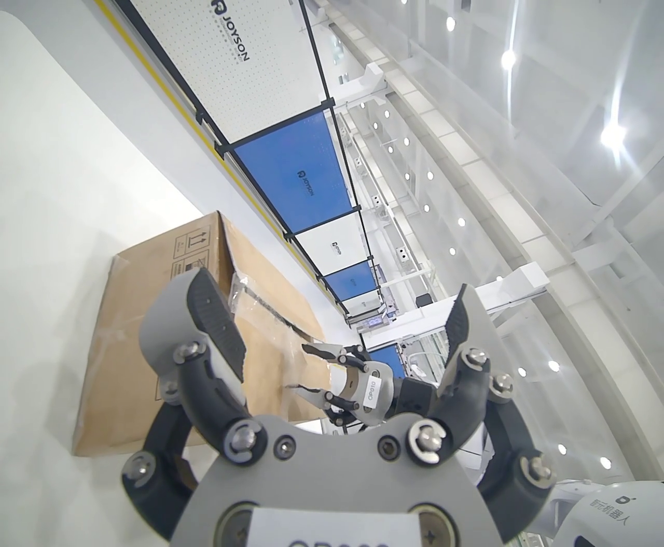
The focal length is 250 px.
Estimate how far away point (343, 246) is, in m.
4.051
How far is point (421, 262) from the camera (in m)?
7.186
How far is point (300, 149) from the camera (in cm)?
252.3
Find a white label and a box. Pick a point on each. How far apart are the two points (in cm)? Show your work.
White label: pixel (374, 382), depth ≈ 29.5 cm
Box: pixel (143, 270), depth ≈ 28.6 cm
Gap in the image plane ≈ 30.7 cm
Depth gap = 29.5 - 28.6 = 0.9 cm
Distance = √(gap in the image plane² + depth gap²) = √(30.7² + 0.9²) = 30.7 cm
